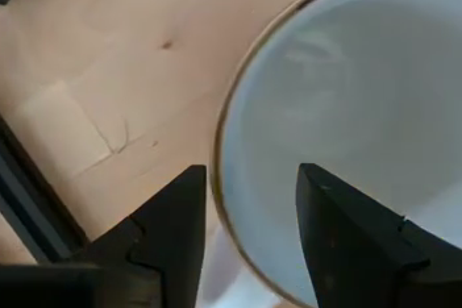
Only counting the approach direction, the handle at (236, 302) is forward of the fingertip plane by 0.09 metres.
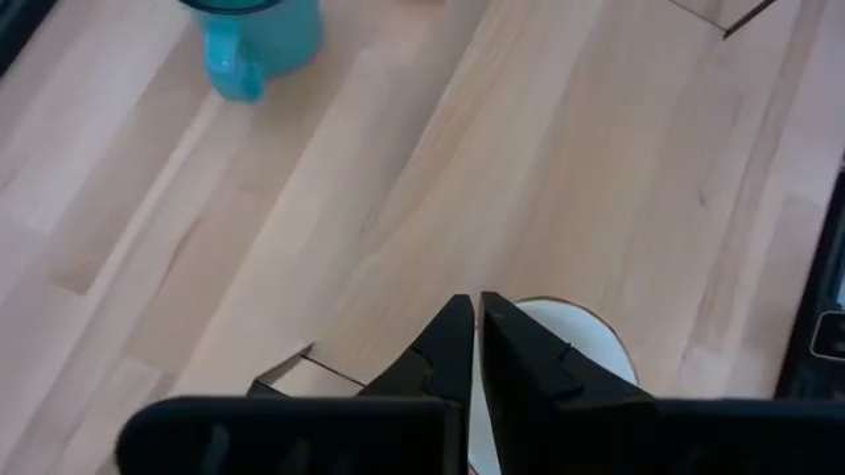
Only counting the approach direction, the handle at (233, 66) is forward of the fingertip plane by 0.22 metres.
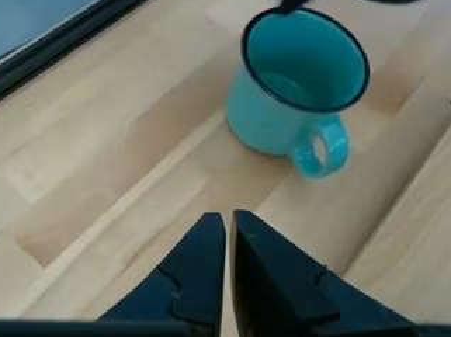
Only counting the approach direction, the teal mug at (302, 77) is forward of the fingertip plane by 0.34 metres.
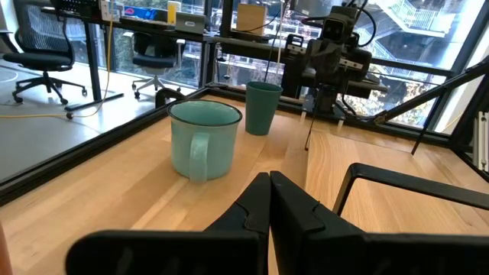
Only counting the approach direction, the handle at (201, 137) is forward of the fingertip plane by 0.22 metres.
